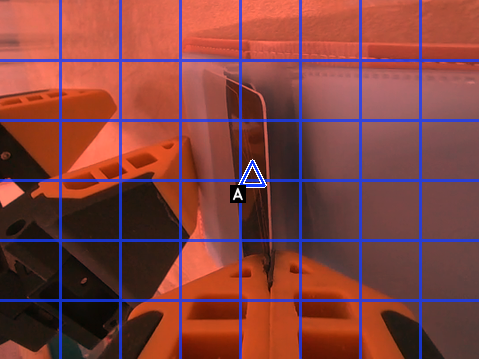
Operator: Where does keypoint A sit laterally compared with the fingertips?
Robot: My estimate is 0.3 inches to the left.
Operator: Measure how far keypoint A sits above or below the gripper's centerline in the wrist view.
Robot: About 0.5 inches up.
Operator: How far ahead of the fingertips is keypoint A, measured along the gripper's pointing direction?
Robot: I'd say 1.1 inches.
